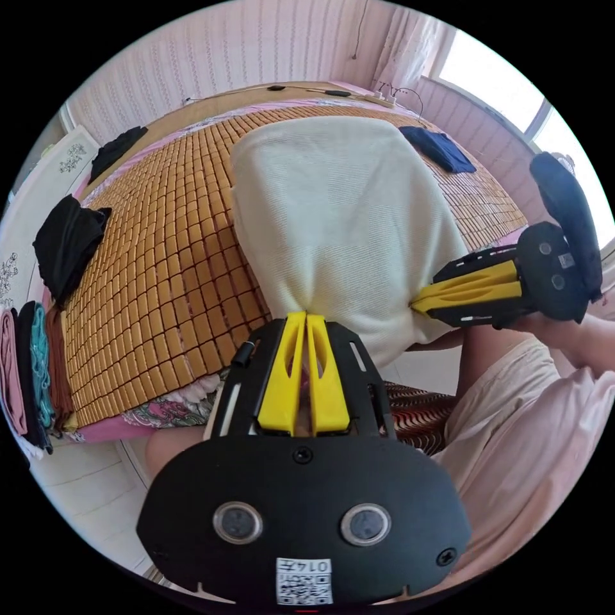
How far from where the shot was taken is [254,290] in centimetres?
25.8

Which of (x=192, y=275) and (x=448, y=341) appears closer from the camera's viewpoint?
(x=192, y=275)

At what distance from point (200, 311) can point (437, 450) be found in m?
0.460

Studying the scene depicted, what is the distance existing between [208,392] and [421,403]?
502 mm

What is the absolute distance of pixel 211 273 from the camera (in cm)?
26.1

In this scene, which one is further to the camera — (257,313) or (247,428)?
(257,313)

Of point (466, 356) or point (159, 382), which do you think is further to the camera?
point (466, 356)

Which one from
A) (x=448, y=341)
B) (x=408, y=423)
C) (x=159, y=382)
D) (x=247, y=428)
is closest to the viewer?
(x=247, y=428)

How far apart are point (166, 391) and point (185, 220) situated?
32.1cm

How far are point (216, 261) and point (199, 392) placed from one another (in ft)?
0.683

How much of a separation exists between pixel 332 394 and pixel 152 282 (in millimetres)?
357

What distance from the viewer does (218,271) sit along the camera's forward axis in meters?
0.262

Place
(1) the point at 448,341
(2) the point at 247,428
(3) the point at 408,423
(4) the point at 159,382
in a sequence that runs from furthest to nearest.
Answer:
(1) the point at 448,341
(3) the point at 408,423
(4) the point at 159,382
(2) the point at 247,428

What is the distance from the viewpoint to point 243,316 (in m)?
0.247

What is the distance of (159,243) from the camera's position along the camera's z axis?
267mm

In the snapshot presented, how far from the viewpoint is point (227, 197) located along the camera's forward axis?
30.5 cm

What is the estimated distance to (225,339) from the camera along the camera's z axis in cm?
23.6

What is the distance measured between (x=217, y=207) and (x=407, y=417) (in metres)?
0.586

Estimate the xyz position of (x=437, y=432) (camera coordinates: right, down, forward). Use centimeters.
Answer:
(23.9, 22.2, 24.1)

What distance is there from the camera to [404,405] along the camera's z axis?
39.8cm

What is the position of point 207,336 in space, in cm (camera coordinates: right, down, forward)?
(-14.9, 3.4, 23.6)

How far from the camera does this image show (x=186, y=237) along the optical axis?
0.273m

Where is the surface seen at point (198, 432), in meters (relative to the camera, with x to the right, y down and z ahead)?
(-0.191, 0.205, 0.232)
